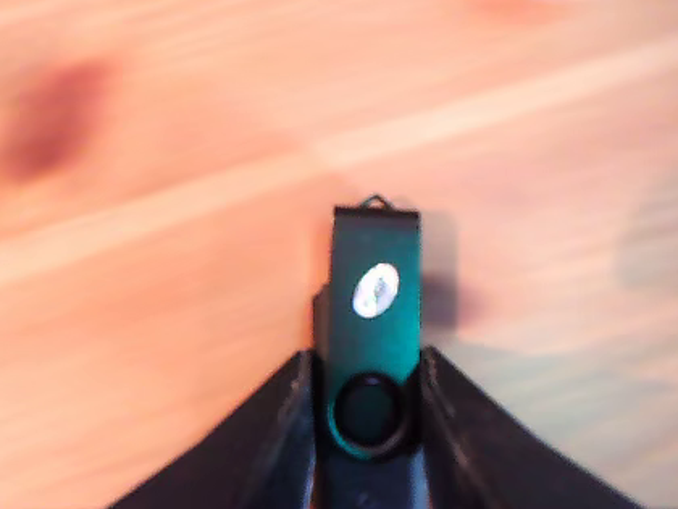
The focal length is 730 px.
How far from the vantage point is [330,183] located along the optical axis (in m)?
0.160

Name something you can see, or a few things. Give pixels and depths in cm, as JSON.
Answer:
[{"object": "USB stick", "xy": [375, 317], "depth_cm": 13.0}, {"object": "counter", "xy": [105, 26], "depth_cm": 16.9}]

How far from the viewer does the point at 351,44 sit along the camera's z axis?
0.553 ft

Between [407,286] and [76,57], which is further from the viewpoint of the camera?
[76,57]

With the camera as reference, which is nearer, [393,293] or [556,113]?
[393,293]

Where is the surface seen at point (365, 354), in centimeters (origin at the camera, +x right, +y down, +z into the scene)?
(0.5, 1.7, 12.8)

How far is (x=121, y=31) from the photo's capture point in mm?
169

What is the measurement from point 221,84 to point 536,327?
88mm

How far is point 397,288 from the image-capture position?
131 millimetres

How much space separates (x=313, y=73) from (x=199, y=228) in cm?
4.5

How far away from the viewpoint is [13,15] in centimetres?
17.0

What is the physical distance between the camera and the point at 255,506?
3.58 inches

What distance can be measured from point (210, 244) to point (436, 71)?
0.065 meters

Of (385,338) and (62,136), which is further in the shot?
(62,136)

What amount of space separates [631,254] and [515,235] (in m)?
0.025

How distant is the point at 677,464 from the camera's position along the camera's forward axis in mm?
145

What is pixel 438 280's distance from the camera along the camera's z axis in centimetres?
15.4

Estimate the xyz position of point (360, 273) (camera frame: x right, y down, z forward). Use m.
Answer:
(0.004, 0.003, 0.132)
